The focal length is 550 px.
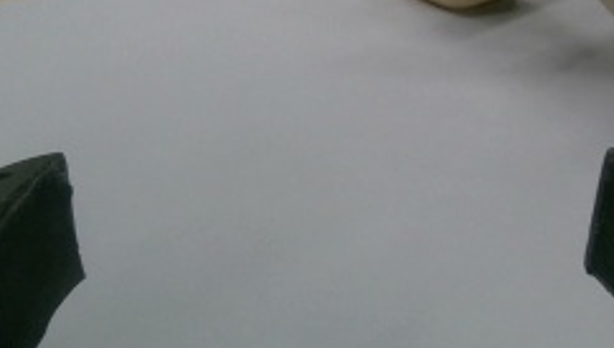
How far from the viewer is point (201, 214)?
0.224 meters

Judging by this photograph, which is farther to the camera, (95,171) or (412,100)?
(412,100)

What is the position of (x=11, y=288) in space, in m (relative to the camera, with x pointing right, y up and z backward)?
(-0.039, -0.015, -0.071)

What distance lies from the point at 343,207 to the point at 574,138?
0.134m

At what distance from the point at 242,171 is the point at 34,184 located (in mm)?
171

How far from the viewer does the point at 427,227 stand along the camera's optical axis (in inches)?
8.98

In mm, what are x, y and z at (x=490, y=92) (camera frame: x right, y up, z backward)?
(103, 46, -312)

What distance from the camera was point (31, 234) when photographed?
7.6 centimetres

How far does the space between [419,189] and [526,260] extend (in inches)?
2.02

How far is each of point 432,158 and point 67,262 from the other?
8.01 inches

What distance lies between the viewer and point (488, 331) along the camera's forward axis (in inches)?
7.56

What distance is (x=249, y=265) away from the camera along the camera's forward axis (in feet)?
0.675

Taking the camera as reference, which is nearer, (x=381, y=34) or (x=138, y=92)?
(x=138, y=92)

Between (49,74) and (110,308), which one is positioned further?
(49,74)

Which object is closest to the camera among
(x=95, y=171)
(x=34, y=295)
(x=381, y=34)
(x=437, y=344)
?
(x=34, y=295)

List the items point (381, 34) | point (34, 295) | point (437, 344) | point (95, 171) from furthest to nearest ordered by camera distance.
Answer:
1. point (381, 34)
2. point (95, 171)
3. point (437, 344)
4. point (34, 295)

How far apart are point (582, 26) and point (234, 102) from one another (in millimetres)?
259

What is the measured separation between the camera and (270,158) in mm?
255

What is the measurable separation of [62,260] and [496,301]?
0.527 ft

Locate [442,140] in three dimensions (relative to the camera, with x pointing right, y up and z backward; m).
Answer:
(0.066, 0.017, -0.274)

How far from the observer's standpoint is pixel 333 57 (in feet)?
1.092

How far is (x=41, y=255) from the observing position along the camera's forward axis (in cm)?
7.8

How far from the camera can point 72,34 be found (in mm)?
336
